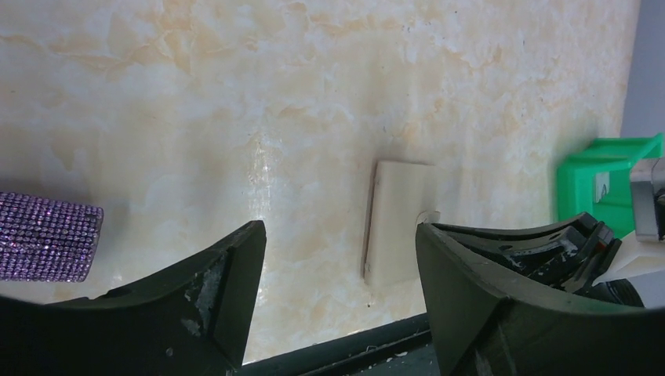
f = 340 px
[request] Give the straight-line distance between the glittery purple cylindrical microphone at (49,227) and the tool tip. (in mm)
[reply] Roughly 122 millimeters.
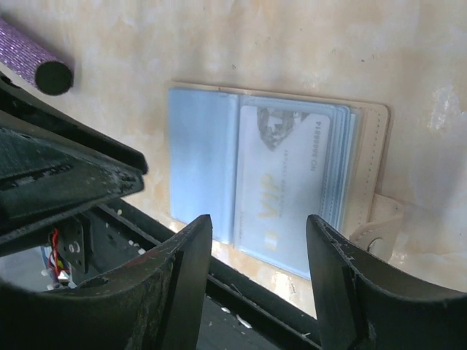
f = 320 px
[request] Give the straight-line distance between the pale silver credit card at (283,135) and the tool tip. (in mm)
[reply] Roughly 50 millimeters.
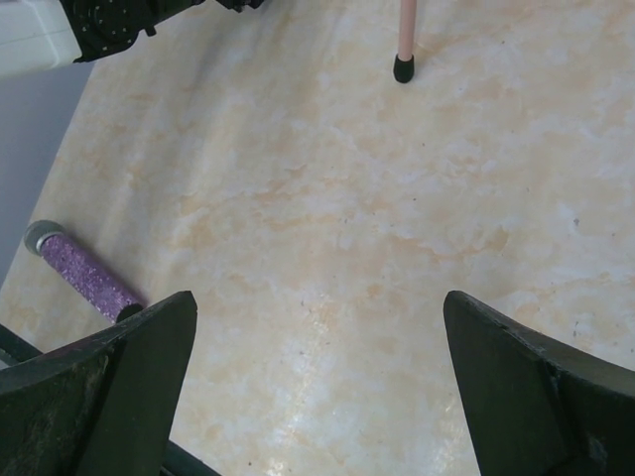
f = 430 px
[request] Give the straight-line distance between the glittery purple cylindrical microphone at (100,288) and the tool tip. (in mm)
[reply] Roughly 435 millimeters.
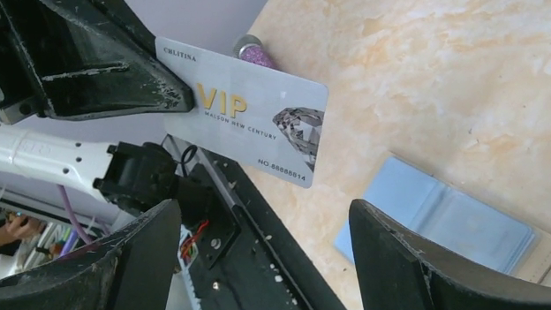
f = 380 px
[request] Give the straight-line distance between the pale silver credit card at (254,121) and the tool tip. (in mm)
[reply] Roughly 41 millimeters.
